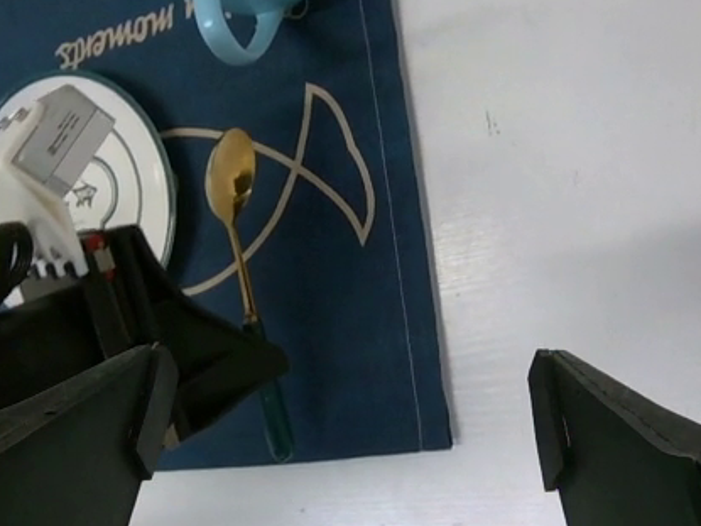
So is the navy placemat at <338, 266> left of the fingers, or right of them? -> Left
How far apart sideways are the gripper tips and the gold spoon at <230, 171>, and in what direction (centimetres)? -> 7.4 centimetres to the left
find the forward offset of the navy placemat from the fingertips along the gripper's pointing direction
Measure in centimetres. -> 17.6 centimetres
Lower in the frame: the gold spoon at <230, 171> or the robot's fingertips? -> The robot's fingertips
